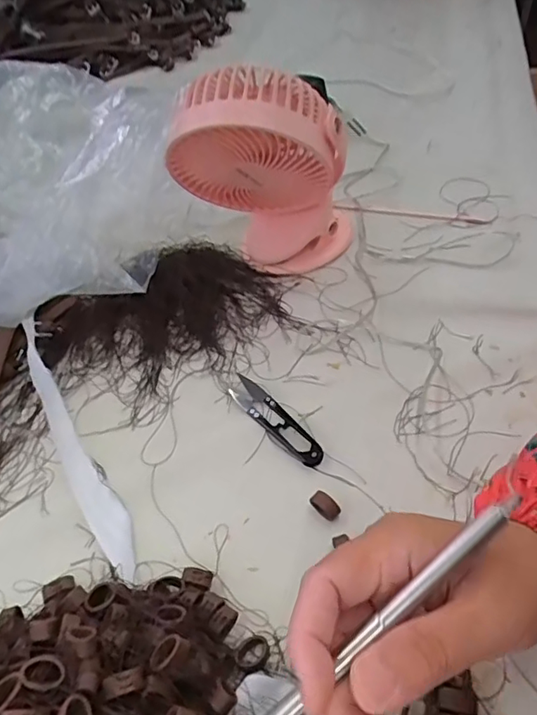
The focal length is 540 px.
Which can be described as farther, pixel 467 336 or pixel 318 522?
pixel 467 336

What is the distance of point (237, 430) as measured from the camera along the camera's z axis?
1.364 feet

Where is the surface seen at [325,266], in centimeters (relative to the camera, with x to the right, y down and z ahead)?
(5.4, -8.7, 51.8)

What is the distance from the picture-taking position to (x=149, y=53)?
0.866 metres

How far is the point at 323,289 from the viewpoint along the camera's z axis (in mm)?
488

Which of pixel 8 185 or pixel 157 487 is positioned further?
pixel 8 185

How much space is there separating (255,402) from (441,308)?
0.180 meters

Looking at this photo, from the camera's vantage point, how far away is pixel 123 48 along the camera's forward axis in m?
0.859

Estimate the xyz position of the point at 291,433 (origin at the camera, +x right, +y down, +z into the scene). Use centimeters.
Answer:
(1.7, 5.7, 40.2)

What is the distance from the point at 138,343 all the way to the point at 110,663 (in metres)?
0.269

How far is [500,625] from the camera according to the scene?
0.646ft

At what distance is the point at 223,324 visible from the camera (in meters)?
0.483

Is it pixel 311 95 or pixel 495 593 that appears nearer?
pixel 495 593

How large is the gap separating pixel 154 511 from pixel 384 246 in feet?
1.057

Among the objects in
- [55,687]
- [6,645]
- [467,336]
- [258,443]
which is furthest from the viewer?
[467,336]

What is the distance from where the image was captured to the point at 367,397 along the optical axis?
42.1cm

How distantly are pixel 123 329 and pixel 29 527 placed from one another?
0.185 metres

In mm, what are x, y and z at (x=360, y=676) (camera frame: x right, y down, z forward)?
(32, 113, 191)

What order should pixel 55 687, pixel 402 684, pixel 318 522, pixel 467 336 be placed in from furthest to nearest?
pixel 467 336, pixel 318 522, pixel 55 687, pixel 402 684

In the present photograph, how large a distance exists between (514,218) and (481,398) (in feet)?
0.698

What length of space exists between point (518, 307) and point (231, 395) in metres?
0.253

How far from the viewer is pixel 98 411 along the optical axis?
0.443 metres

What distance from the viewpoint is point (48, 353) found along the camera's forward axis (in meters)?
0.484
